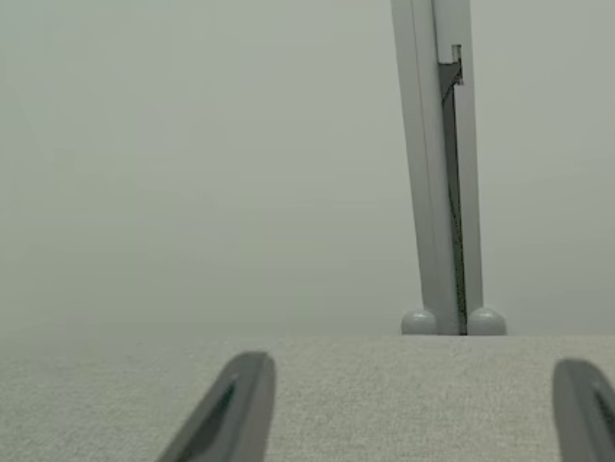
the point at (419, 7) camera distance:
25.1 in.
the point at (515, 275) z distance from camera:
27.2 in.
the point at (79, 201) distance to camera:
32.4 in.
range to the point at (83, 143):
31.3 in.
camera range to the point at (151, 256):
32.3 in.
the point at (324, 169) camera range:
28.2 in.
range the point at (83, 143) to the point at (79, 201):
2.6 in.
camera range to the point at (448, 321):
28.9 in.
